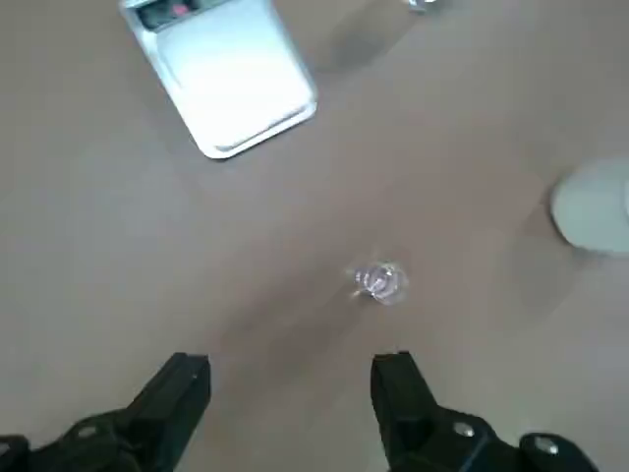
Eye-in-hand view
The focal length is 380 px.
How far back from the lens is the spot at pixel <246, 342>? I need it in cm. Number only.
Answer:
48.5
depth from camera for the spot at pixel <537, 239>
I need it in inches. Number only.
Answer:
23.6
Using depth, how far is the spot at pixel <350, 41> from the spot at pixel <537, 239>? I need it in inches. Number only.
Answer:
16.3
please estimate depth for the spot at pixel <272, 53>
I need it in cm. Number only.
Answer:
44.6
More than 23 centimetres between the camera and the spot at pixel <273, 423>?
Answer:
Yep.
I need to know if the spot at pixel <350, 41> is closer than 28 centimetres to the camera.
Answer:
Nope.
